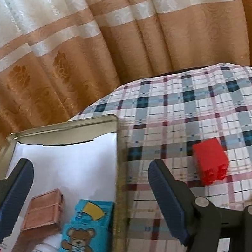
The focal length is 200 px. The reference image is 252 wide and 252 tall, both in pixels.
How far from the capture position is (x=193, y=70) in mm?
355

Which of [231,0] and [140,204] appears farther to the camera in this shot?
[231,0]

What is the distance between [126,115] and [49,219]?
0.213m

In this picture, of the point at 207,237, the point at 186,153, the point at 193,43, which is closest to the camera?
the point at 207,237

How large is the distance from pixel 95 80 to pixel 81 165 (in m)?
0.314

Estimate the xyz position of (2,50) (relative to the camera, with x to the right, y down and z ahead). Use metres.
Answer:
(-0.359, -0.222, 0.463)

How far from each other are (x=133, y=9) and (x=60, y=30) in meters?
0.212

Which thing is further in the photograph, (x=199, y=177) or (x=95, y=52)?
(x=95, y=52)

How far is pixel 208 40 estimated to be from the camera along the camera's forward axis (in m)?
0.354

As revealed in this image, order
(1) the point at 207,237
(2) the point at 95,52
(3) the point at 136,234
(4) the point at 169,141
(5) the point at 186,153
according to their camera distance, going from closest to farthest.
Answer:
(1) the point at 207,237, (3) the point at 136,234, (5) the point at 186,153, (4) the point at 169,141, (2) the point at 95,52

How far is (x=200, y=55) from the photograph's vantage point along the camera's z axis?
37.9cm

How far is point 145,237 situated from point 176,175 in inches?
3.25

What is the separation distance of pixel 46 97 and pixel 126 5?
1.352ft

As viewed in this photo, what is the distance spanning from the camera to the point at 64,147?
0.302 m

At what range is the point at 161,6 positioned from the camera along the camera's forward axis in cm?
32.3

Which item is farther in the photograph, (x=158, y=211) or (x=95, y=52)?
(x=95, y=52)

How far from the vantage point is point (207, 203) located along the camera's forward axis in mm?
78

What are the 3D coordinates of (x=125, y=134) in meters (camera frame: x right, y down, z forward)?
(-0.001, 0.014, 0.305)

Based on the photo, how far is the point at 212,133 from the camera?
25.2 cm

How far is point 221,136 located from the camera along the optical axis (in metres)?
0.243

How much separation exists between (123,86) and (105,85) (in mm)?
115

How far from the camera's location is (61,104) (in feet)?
2.189

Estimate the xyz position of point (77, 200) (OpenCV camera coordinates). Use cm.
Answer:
(-5.8, 9.4, 22.8)
